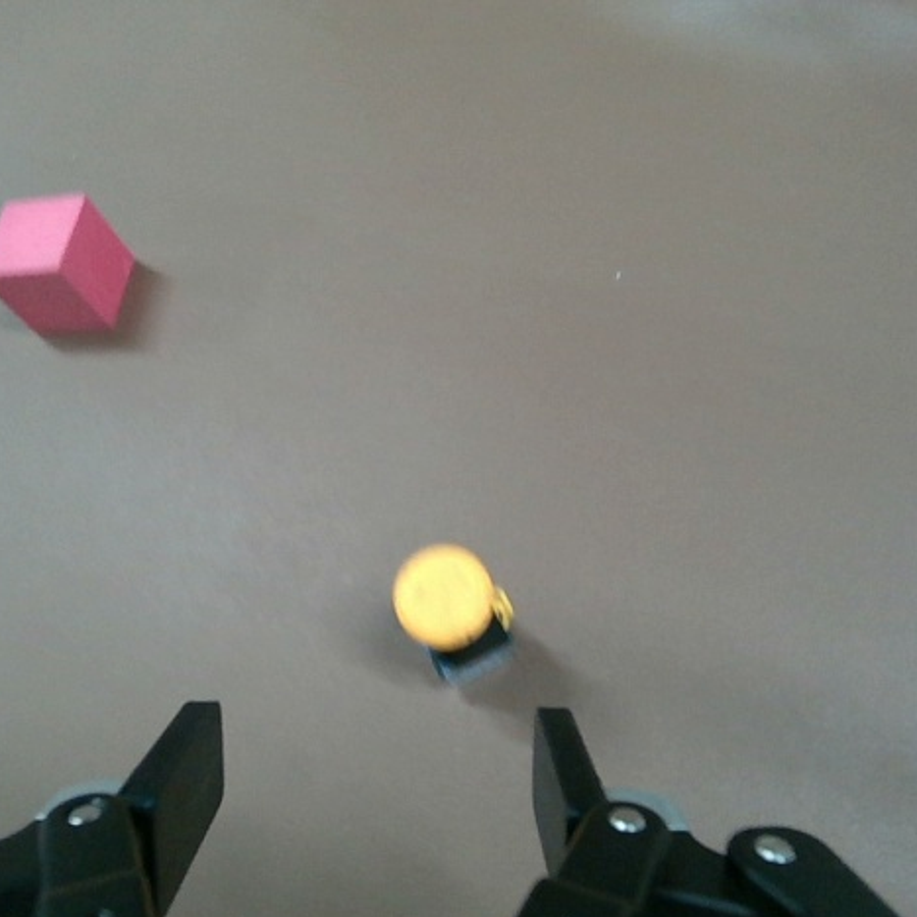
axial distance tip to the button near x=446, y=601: 12.6 cm.
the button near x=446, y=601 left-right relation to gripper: Right.
